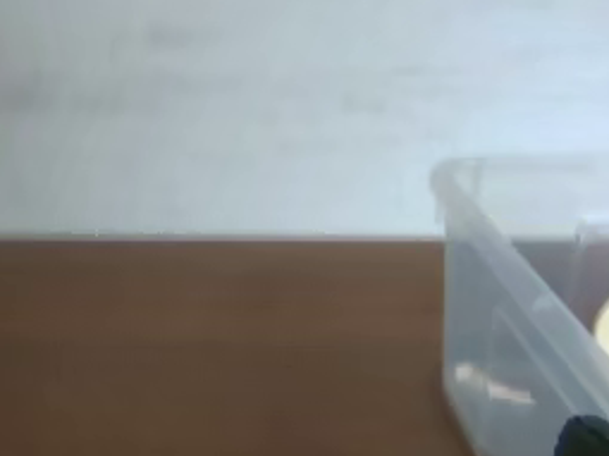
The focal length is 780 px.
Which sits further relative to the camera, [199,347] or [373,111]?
[373,111]

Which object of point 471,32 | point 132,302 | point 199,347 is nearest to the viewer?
point 199,347

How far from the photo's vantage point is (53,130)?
60.5cm

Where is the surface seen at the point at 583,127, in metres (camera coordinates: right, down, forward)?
(0.216, -0.080, 0.643)

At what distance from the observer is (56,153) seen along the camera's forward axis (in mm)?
614

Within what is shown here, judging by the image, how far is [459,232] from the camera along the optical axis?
407mm

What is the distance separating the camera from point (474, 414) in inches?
17.47

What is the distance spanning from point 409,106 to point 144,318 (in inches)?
10.42

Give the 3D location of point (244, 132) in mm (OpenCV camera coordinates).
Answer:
(-49, -77, 620)

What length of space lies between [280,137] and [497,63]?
175mm

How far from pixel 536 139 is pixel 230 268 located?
263 millimetres

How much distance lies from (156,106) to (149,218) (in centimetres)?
9.9

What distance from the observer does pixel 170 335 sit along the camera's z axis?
522mm

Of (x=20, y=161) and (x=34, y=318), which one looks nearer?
(x=34, y=318)

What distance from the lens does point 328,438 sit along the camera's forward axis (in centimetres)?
44.0

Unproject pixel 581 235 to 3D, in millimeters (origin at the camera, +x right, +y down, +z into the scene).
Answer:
(157, 3, 476)

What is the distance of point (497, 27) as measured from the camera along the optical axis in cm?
60.2

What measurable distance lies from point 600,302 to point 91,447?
30.8 centimetres

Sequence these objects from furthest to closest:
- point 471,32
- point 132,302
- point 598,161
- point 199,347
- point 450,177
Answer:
point 471,32
point 132,302
point 199,347
point 598,161
point 450,177

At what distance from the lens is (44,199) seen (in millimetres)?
630

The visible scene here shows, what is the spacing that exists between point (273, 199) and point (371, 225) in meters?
0.09

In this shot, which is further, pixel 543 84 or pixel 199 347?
pixel 543 84

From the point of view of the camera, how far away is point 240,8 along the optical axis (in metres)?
0.58
